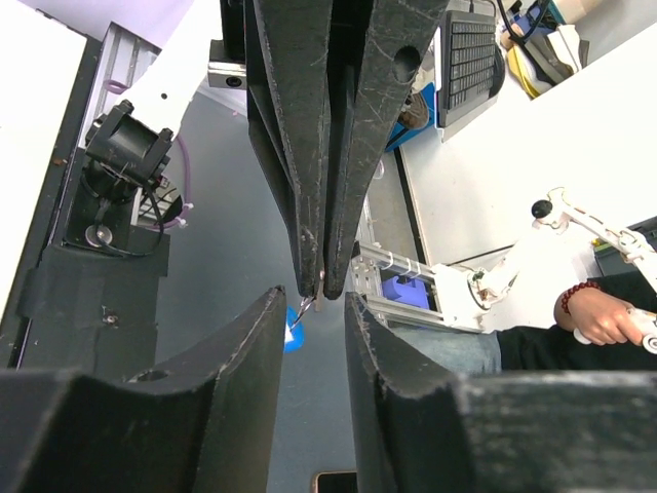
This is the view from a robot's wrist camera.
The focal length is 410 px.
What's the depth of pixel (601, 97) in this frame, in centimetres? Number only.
199.1
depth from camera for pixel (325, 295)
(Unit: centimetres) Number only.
14.3
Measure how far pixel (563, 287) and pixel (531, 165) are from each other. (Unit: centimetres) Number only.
70.0
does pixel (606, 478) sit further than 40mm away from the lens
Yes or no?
no
